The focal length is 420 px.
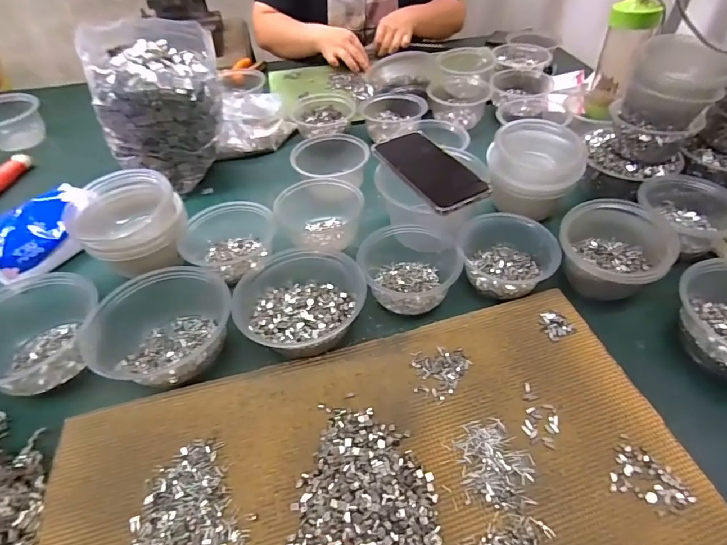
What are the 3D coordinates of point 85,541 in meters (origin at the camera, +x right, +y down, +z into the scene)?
(-0.218, 0.213, 0.343)

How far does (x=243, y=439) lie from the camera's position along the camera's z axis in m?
0.39

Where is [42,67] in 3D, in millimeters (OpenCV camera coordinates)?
(-1122, -721, 1537)

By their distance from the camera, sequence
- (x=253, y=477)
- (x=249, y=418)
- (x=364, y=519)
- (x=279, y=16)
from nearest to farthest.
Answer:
(x=364, y=519), (x=253, y=477), (x=249, y=418), (x=279, y=16)

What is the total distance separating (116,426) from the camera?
0.40 m

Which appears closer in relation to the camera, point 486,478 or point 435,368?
point 486,478

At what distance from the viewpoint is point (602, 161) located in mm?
553

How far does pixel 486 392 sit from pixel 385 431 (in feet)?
0.34

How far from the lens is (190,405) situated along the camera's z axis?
1.363 ft

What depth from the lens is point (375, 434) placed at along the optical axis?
371 mm

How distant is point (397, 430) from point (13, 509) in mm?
313

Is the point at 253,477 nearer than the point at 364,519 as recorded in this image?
No

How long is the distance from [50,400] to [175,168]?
0.35 metres

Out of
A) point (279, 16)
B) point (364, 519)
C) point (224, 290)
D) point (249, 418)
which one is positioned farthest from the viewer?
point (279, 16)

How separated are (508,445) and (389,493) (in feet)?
0.38

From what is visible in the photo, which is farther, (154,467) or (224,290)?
(224,290)

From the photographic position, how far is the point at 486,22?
1.47 meters

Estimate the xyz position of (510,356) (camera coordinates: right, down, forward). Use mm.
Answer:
(152, 87, 419)

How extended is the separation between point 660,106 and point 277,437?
592mm

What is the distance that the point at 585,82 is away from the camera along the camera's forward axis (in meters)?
0.76

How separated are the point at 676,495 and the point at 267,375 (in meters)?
0.37

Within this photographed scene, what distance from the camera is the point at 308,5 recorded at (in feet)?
3.27

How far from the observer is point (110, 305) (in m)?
0.44
